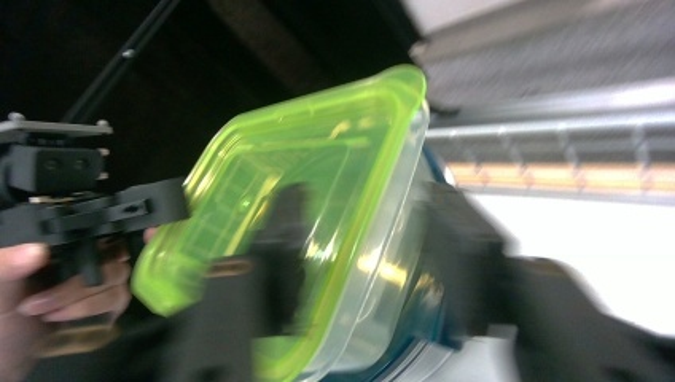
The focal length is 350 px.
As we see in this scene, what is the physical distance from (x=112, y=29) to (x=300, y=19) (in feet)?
2.202

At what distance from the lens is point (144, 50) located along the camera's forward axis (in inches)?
41.76

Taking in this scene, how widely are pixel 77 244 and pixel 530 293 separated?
23.2 cm

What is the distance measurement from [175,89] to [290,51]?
1.658 feet

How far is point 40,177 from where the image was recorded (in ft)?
0.708

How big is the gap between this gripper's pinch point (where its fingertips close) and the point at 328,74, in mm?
1547

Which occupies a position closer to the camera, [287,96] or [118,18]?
[118,18]

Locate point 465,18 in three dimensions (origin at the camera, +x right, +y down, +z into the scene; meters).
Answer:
(0.605, -0.811, 1.603)

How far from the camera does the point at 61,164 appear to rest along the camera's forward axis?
226mm

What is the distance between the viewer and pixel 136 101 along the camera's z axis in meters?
1.065

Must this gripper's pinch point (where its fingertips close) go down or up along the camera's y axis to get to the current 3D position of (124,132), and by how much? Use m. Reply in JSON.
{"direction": "up", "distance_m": 0.190}

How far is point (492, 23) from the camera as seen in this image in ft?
4.747

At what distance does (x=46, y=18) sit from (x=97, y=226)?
1.027m

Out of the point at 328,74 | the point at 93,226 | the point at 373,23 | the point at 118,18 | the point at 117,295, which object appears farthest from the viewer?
the point at 328,74

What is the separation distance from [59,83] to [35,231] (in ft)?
3.209

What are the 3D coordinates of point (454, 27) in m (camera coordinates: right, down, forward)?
(0.555, -0.770, 1.611)

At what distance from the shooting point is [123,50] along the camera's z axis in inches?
38.35

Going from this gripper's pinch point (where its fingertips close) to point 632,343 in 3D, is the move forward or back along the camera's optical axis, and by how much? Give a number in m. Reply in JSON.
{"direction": "back", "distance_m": 0.060}

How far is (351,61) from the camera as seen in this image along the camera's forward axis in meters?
1.462

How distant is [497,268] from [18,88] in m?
1.194

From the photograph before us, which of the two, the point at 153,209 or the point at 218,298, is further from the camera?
the point at 153,209

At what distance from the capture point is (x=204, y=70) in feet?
3.960

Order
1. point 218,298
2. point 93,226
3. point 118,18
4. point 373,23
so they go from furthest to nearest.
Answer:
point 373,23
point 118,18
point 93,226
point 218,298

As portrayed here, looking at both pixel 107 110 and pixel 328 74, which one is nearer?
pixel 107 110

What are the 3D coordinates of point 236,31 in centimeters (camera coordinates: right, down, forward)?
(-36.6, -59.1, 126.1)

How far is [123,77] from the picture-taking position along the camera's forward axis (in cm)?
103.0

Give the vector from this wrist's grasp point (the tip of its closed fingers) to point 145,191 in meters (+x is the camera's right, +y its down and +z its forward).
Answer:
(-0.116, -0.008, 0.081)
